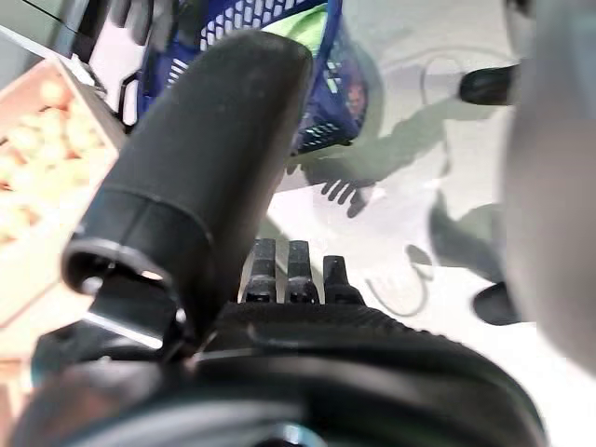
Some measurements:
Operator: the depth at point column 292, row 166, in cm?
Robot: 77.6
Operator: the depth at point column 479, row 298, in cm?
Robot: 52.0
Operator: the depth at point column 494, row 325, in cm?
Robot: 50.2
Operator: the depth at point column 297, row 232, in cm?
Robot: 74.0
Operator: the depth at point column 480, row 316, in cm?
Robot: 51.5
